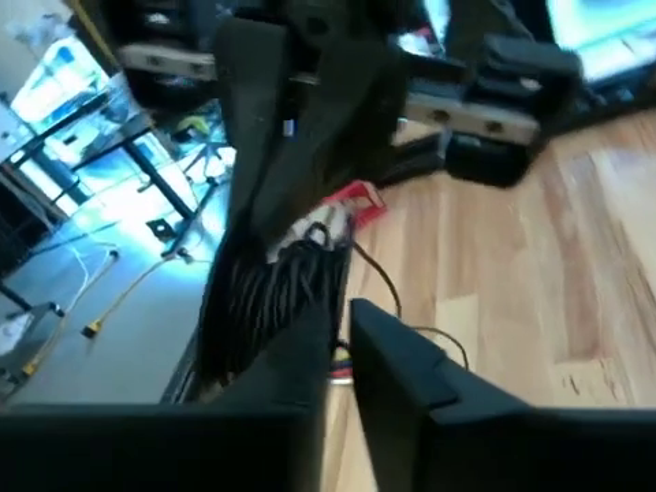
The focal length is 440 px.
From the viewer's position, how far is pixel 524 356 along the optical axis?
0.37 meters

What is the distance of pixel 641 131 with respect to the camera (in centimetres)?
49.5

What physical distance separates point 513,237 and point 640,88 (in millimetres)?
225

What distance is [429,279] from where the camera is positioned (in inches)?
18.72

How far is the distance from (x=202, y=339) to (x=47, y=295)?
384.6 centimetres

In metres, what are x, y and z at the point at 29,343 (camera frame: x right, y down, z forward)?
(-1.951, 0.638, 2.707)

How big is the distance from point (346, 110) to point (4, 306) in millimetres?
3960

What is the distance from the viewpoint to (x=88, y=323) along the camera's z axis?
2.65m

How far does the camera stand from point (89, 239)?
12.475ft

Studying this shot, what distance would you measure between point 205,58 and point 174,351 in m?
2.03

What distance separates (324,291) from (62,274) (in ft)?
13.17

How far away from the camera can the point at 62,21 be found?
3.19 meters

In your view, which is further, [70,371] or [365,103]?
[70,371]

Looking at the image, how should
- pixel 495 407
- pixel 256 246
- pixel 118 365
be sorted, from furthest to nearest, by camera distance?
pixel 118 365, pixel 256 246, pixel 495 407

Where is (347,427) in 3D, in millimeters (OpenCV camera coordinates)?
(17, 159, 389)

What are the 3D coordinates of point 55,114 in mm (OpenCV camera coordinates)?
(-2401, -1163, 3688)

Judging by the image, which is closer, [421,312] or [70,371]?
[421,312]

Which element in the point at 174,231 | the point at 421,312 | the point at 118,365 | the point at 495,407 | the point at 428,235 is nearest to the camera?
the point at 495,407

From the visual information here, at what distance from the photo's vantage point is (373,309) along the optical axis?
0.10 meters

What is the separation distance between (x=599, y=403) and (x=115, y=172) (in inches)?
169.87

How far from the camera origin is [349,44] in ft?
0.52

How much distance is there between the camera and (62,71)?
3.46 m

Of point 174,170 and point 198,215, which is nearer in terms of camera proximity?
point 198,215
